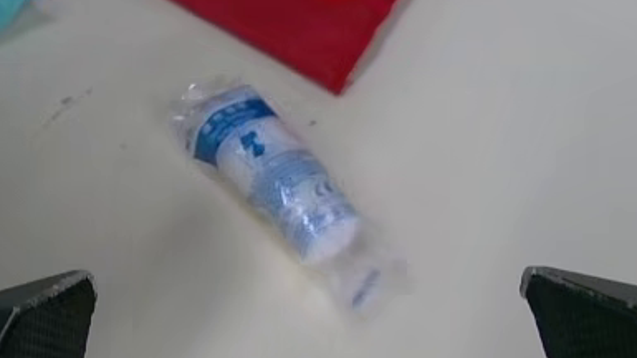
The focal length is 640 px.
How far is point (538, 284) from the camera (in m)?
0.10
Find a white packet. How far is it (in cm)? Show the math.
Position in the image: (229, 128)
Edges: (188, 88), (392, 293)
Size in the image = sqrt((392 - 188)^2 + (293 - 88)^2) = 289 px
Actual size: about 11.4 cm
Depth = focal length * actual size / size in the image = 640 * 11.4 / 289 = 25.2 cm
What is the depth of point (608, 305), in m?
0.08
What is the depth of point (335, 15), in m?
0.29
